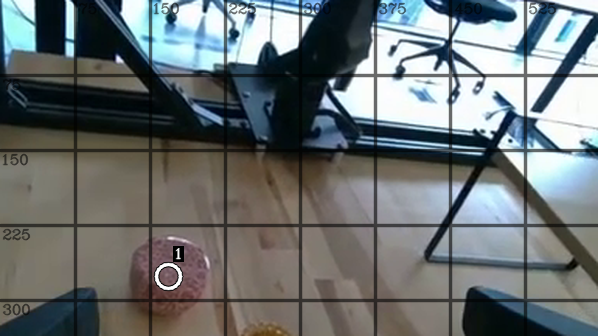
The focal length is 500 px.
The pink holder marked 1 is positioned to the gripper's left.
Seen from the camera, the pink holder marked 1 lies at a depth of 398 millimetres.
